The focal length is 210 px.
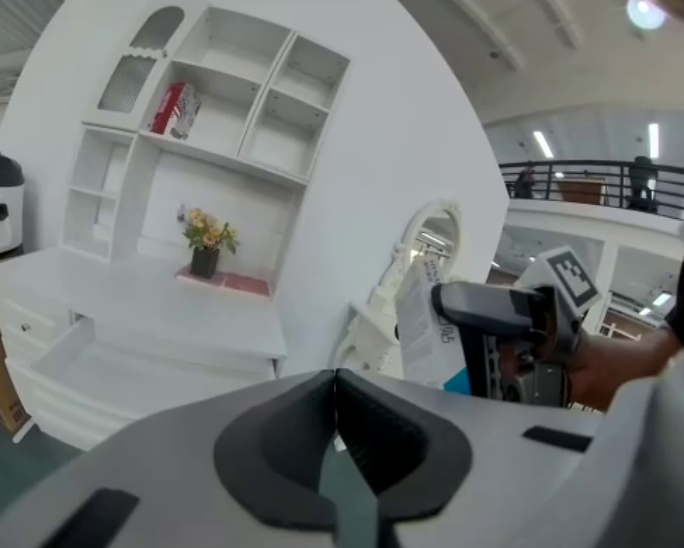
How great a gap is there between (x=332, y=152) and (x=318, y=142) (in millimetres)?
269

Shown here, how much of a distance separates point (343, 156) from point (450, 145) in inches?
34.09

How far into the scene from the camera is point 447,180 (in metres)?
1.364

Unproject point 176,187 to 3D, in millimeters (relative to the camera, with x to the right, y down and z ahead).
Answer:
(-770, -405, 790)

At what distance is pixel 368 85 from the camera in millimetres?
973

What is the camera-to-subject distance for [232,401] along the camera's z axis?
70 mm

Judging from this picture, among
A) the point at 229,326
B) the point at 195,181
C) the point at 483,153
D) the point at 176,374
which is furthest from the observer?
the point at 483,153

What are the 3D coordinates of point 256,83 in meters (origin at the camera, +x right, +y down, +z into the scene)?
(-0.325, -0.740, 0.616)

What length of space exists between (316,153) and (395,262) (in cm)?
82.0

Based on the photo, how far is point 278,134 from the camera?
2.949 ft

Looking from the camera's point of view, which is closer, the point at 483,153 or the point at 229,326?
the point at 229,326

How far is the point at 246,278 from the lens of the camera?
0.984m

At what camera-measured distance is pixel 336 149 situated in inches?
40.12

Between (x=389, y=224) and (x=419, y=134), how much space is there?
63.4 cm

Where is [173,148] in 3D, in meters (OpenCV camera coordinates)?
(-0.700, -0.528, 0.658)

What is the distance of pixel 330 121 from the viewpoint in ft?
2.473

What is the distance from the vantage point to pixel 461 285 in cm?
13.5

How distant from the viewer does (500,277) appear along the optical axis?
5.838 metres

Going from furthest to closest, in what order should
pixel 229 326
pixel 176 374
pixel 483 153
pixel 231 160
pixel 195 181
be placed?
pixel 483 153 → pixel 195 181 → pixel 231 160 → pixel 229 326 → pixel 176 374

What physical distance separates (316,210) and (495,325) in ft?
3.411

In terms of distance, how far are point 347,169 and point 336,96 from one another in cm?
39.0

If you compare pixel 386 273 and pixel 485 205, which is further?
pixel 485 205
